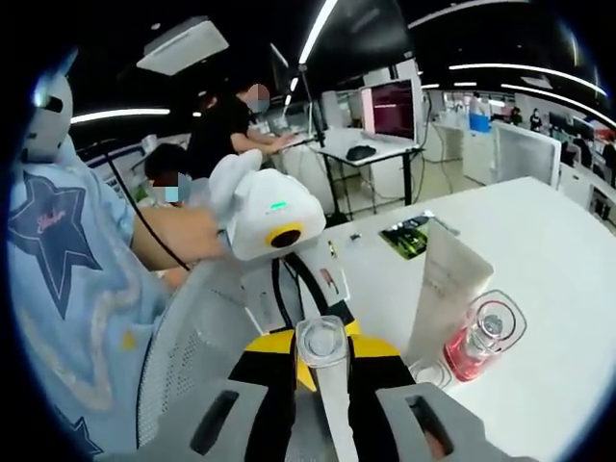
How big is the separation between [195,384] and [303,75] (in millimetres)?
1635

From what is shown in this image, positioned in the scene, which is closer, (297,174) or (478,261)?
(478,261)

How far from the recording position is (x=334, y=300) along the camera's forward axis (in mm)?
175

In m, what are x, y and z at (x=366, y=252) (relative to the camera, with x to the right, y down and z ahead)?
(0.092, 0.024, 0.404)

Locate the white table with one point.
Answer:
(539, 251)

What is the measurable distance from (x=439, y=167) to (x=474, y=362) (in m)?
3.593

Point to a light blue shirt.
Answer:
(67,269)

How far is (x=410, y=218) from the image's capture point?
47.0cm

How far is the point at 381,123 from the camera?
0.689m

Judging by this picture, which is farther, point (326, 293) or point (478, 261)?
point (326, 293)

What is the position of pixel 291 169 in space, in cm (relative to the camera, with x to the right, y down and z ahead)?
(-25.2, -61.2, 167.3)

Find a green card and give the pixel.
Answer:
(408,236)

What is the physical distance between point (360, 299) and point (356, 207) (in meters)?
1.795

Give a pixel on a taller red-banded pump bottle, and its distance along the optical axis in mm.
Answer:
[482,341], 76 mm

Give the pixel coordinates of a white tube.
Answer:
(332, 395)

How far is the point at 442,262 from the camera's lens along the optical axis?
4.70 inches

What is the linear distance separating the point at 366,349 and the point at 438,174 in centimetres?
326.1

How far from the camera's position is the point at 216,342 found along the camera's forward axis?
0.200 meters

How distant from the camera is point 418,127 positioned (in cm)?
53.1

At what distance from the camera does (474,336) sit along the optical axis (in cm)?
8.4

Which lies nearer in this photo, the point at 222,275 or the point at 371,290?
the point at 222,275

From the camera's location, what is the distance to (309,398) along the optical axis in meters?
0.195
